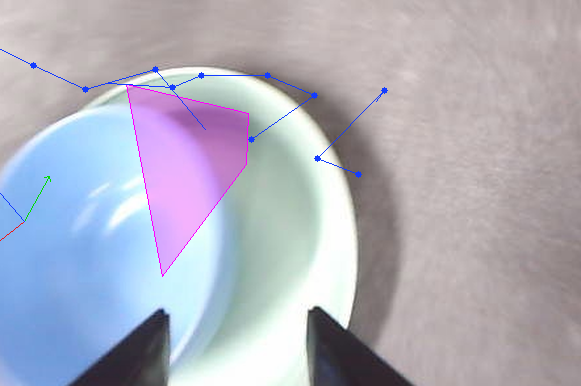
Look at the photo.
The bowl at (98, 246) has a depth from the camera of 30.8 centimetres.
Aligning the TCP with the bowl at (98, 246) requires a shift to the left.
